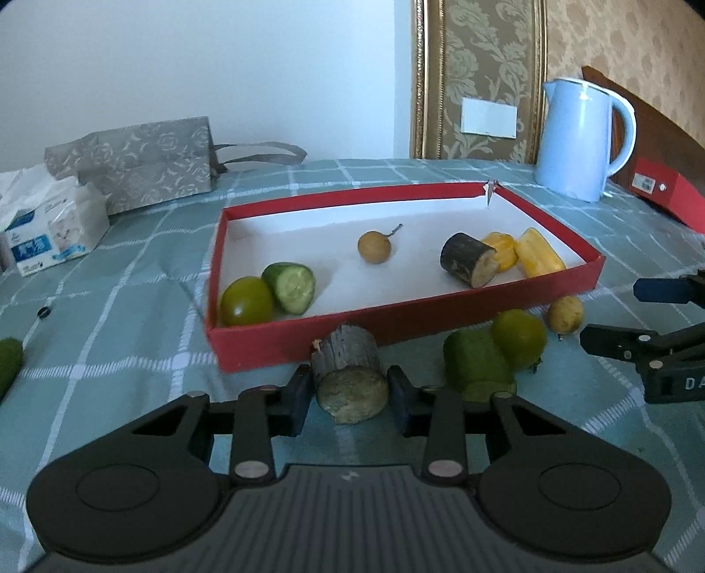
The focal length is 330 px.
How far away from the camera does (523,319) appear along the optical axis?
0.169 m

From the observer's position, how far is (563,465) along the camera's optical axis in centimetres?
5.3

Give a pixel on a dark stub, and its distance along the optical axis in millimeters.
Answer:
[467, 260], 231 millimeters

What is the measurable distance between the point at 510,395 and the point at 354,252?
0.695 ft

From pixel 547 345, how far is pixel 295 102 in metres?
0.710

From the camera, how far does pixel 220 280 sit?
0.226 metres

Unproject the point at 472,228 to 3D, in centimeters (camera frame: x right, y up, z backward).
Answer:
(13.1, 6.9, -33.0)

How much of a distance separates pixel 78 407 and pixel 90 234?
26.8cm

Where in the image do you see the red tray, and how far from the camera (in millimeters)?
(397, 318), 182 millimeters

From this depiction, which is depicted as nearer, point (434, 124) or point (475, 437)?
point (475, 437)

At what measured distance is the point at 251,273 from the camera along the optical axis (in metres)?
0.261

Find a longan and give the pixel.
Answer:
(375, 247)

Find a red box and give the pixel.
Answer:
(666, 194)

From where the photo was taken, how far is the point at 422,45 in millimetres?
551

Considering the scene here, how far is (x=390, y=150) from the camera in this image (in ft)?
2.536

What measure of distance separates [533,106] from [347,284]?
2.721ft

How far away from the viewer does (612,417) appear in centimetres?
13.8

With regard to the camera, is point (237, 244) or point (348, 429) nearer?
point (348, 429)

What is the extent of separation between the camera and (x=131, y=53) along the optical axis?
1.555 ft

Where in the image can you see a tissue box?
(53,229)

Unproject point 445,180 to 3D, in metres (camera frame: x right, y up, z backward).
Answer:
(0.154, 0.183, -0.497)

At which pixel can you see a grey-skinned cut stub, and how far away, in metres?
[350, 379], 0.131 metres

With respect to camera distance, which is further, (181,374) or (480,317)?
(480,317)
